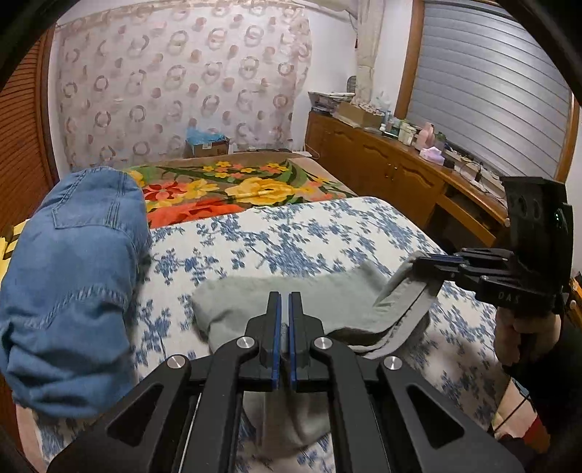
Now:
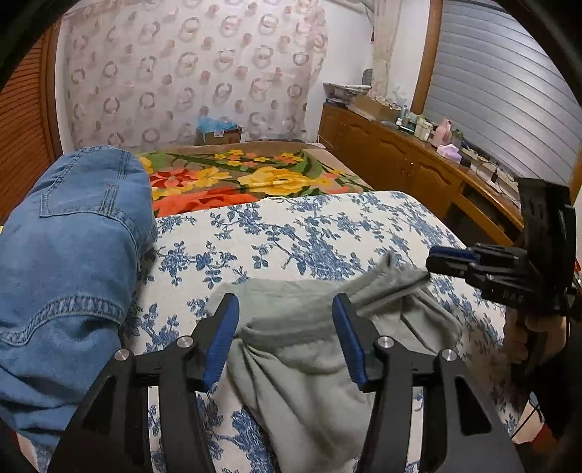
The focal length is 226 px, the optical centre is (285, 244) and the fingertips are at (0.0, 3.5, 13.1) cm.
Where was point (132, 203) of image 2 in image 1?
[131, 217]
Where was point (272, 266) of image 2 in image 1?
[248, 267]
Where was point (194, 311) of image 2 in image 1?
[183, 304]
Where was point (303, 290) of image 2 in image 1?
[272, 286]
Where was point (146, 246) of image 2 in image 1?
[143, 252]
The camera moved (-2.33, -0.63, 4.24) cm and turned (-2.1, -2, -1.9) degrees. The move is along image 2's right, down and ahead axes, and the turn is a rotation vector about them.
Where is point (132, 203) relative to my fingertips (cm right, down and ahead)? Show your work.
In image 1: (131, 217)
Lens distortion: too large to triangulate
Depth by eye ≈ 15.7 cm
Right of the camera ≈ -12.9 cm
Down from the camera ≈ -3.5 cm
Offset = (right, down, depth) - fingertips = (-12.9, -3.5, 15.7) - (0.0, 3.5, 13.1) = (-12.9, -7.0, 2.6) cm
If I closed now, would that point be between the fingertips? no
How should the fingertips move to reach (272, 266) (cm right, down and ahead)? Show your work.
In image 1: (248, 267)
Lens distortion: too large to triangulate
Depth by eye ≈ 23.2 cm
Right of the camera = (x - centre x) * depth / focal length = (272 - 285) * 23.2 / 226 = -1.3 cm
Down from the camera = (y - centre y) * depth / focal length = (266 - 244) * 23.2 / 226 = 2.3 cm
Offset = (right, down, depth) - fingertips = (-1.3, 2.3, 23.2) - (0.0, 3.5, 13.1) = (-1.3, -1.2, 10.1) cm
If I closed now, would that point be between the fingertips? no
